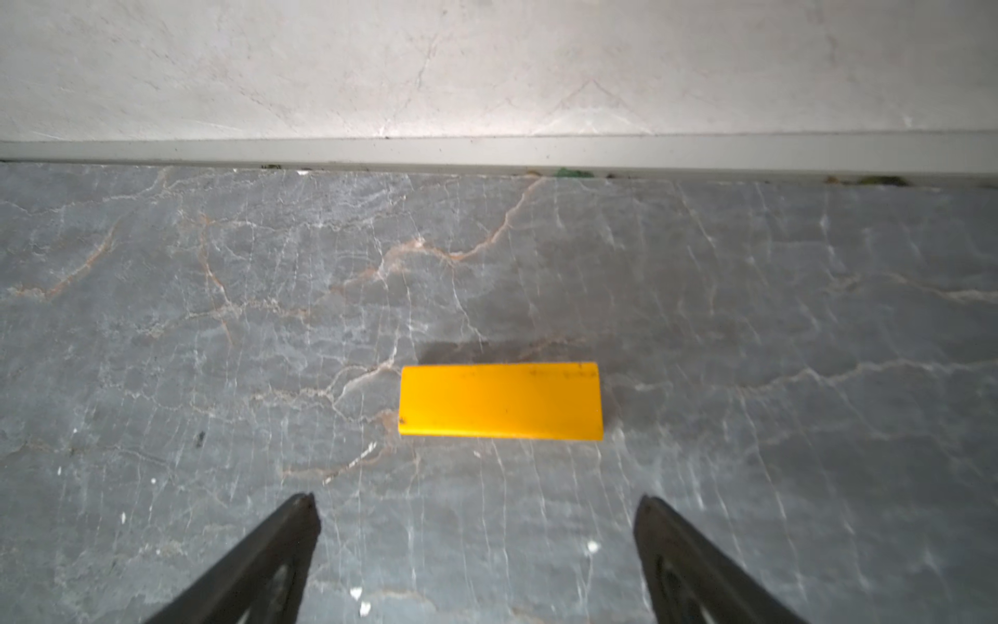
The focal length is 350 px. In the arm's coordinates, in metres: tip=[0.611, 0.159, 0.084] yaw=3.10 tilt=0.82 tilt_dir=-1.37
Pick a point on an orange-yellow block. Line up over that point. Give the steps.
Orange-yellow block: at (480, 399)
Spot straight below the gripper: (518, 484)
Gap right in the image ≈ -0.014 m
Gap up in the image ≈ 0.032 m
Image right, in the arm's axes = (cos(yaw), sin(yaw)) = (cos(3.10), sin(3.10)) = (-0.999, 0.042)
Image up, in the arm's axes = (-sin(yaw), cos(yaw)) = (-0.042, -0.999)
Move = gap right × image right + gap up × image up = -0.014 × (-0.999, 0.042) + 0.032 × (-0.042, -0.999) = (0.013, -0.033) m
New position = tip + move = (0.611, 0.159) + (0.013, -0.033) = (0.624, 0.126) m
Length of the move = √(0.013² + (-0.033)²) = 0.035 m
Already lined up (within 0.02 m)? 0.035 ≥ 0.02, so no
